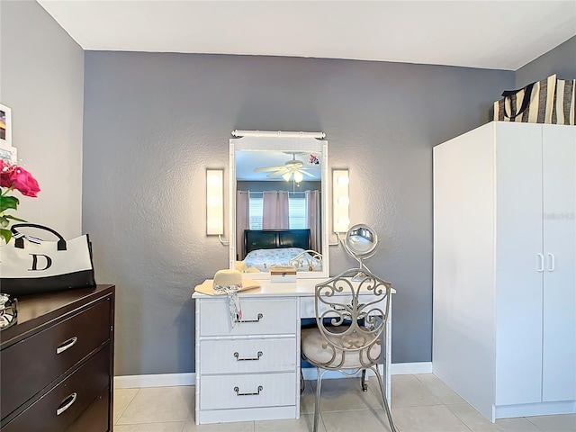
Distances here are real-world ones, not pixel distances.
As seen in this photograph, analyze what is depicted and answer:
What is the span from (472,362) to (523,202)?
1.09 metres

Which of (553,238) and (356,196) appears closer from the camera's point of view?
(553,238)

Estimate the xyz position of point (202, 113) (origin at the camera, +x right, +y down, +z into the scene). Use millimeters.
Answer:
(-646, -776, 2492)

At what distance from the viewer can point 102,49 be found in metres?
2.41

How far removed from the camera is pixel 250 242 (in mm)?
2498

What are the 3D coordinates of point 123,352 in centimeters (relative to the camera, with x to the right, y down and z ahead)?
(-122, 101, 244)

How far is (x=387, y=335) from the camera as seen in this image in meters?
2.12

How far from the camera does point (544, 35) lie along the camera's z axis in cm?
225

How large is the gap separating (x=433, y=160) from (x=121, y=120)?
2.44m

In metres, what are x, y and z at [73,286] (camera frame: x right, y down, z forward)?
(-1.05, 0.34, 1.60)

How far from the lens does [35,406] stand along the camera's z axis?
1.19 metres

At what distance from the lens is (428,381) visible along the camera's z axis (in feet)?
8.24

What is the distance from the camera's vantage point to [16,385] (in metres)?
1.10

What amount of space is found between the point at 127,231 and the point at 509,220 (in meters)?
2.59

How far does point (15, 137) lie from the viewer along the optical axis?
5.79ft

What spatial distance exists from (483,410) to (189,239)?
2.27 m

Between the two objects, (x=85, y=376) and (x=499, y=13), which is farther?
(x=499, y=13)

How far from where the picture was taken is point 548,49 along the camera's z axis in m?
2.41

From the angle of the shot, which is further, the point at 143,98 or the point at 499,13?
the point at 143,98

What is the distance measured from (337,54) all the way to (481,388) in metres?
2.52

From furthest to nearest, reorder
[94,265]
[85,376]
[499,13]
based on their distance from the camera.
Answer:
[94,265], [499,13], [85,376]

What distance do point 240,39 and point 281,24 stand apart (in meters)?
0.33

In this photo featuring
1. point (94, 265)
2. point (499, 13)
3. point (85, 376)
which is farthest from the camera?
point (94, 265)
